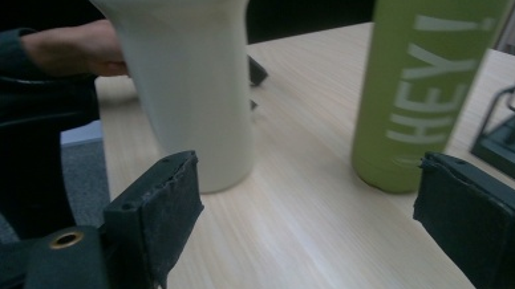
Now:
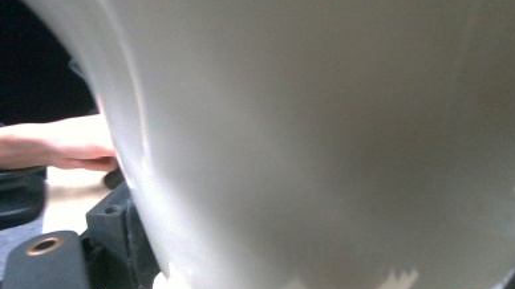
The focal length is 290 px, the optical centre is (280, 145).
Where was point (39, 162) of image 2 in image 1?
[80, 68]
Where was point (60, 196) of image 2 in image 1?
[105, 105]
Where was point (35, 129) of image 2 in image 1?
[68, 31]
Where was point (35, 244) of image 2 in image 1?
on the gripper
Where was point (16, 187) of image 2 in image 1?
[66, 97]
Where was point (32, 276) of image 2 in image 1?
on the gripper
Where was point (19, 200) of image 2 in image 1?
[70, 107]
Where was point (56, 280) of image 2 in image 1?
on the gripper
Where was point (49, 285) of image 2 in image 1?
on the gripper
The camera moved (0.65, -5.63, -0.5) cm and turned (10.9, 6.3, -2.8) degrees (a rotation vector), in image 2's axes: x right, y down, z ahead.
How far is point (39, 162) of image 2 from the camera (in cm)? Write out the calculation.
Same point in image 1: (80, 68)
Lens distortion: small
With the camera's turn undone = (80, 68) rotated by (-10.9, -6.3, 2.8) degrees = (41, 110)
Disparity in y = 110 - 162 = -52 px
Pixels from centre = 110 - 145 = -35 px
Depth = (focal length · move down - pixels from centre · move ahead) / disparity = (290 · (-5.63) - (-35) · (-0.5)) / (-52) = (-1632.7 - 17.5) / (-52) = -1650.2 / (-52) = 31.7 cm
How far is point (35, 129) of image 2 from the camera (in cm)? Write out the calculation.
Same point in image 1: (68, 31)
Lens distortion: small
With the camera's turn undone = (68, 31) rotated by (-10.9, -6.3, 2.8) degrees = (35, 73)
Disparity in y = 73 - 129 = -56 px
Pixels from centre = 73 - 145 = -72 px
Depth = (focal length · move down - pixels from centre · move ahead) / disparity = (290 · (-5.63) - (-72) · (-0.5)) / (-56) = (-1632.7 - 36) / (-56) = -1668.7 / (-56) = 29.8 cm
